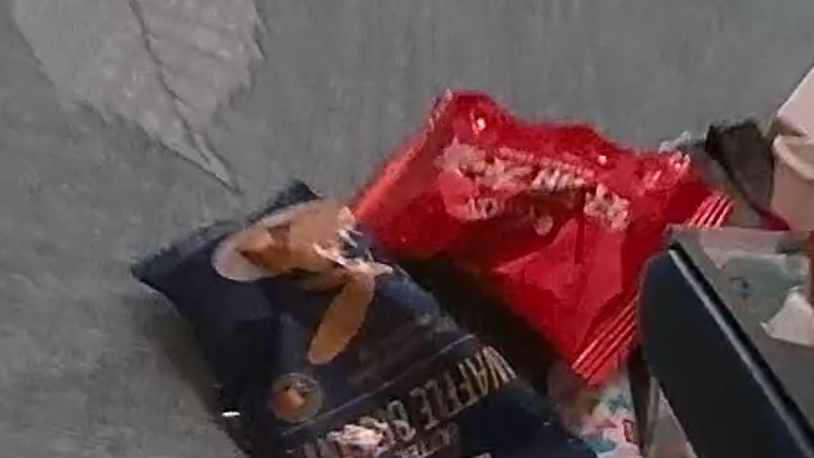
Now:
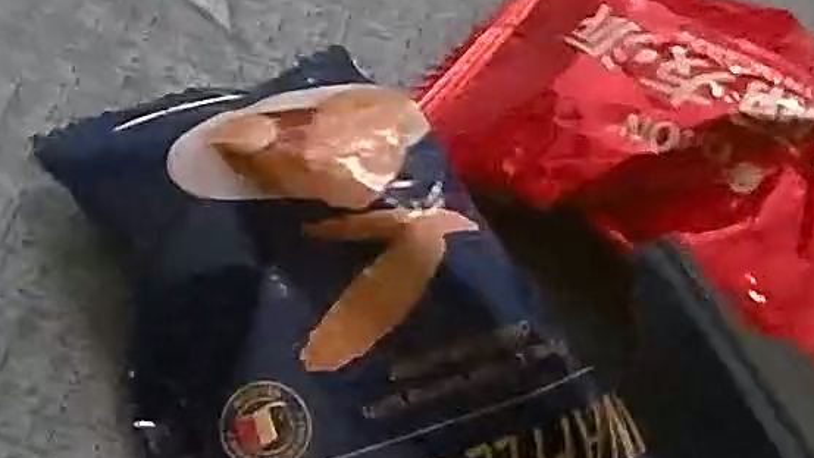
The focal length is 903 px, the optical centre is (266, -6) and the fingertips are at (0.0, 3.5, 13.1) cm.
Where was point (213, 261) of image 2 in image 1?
[248, 315]
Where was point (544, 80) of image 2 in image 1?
[421, 187]
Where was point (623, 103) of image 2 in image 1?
[466, 193]
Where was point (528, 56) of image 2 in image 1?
[411, 175]
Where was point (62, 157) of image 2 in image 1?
[153, 272]
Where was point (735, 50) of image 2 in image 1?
[537, 153]
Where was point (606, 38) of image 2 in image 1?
[456, 158]
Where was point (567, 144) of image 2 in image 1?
[437, 220]
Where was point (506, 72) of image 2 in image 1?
[399, 186]
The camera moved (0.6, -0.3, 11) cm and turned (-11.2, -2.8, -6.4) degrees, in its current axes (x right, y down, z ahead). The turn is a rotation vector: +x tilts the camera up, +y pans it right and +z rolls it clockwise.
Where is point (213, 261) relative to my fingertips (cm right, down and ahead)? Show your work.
In image 1: (248, 315)
Lens distortion: too large to triangulate
Depth ≈ 12.3 cm
Right of the camera ≈ -0.8 cm
Down from the camera ≈ 3.8 cm
From the fingertips = (right, down, depth) - fingertips = (-0.8, 3.8, 12.3) - (0.0, 3.5, 13.1) = (-0.8, 0.3, -0.8) cm
Would the fingertips close on that exact spot? yes
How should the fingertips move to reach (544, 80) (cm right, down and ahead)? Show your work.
In image 1: (421, 187)
Lens distortion: small
Without the rotation = (421, 187) rotated by (11.2, 2.8, 6.4) degrees = (450, 27)
Shift in x = 450 - 544 = -94 px
Pixels from centre = 450 - 266 = 184 px
Depth = (focal length · move right - pixels from centre · move ahead) / shift = (903 · 0.6 - 184 · 11) / (-94) = (541.8 - 2024) / (-94) = -1482.2 / (-94) = 15.8 cm
Right of the camera ≈ 5.0 cm
Down from the camera ≈ 1.5 cm
From the fingertips = (right, down, depth) - fingertips = (5.0, 1.5, 15.8) - (0.0, 3.5, 13.1) = (5.0, -2.0, 2.7) cm
Would the fingertips close on that exact spot? no
